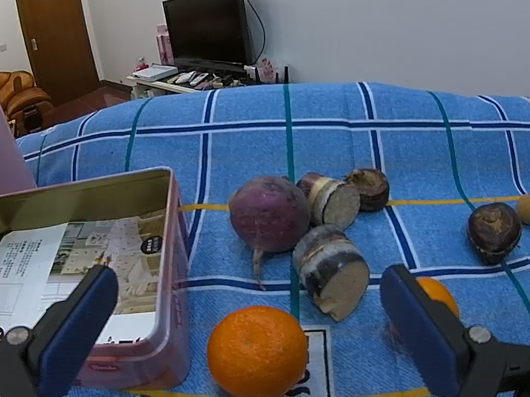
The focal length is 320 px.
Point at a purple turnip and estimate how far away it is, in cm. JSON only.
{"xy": [269, 210], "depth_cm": 19.2}
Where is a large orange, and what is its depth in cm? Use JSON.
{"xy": [257, 348], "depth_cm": 12.1}
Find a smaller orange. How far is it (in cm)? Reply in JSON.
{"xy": [436, 289], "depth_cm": 13.9}
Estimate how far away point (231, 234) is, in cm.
23.7
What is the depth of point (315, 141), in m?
0.28
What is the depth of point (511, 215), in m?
0.17
